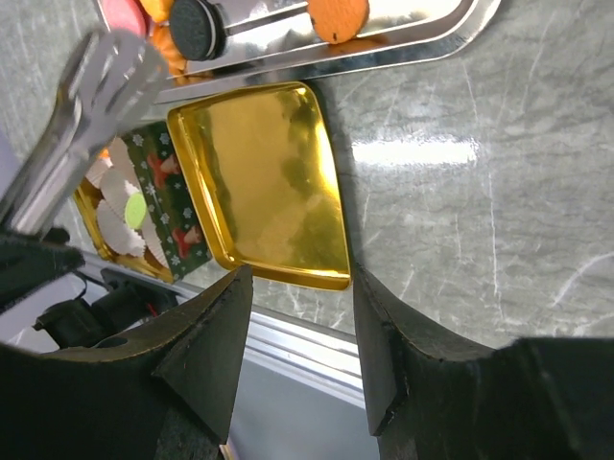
**Assuming camera axes x forward, y right, z down, what's the position vector of the orange cookie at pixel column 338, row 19 with respect to the gripper fingertips, in inches?**
(3.3, 0.8, -5.8)

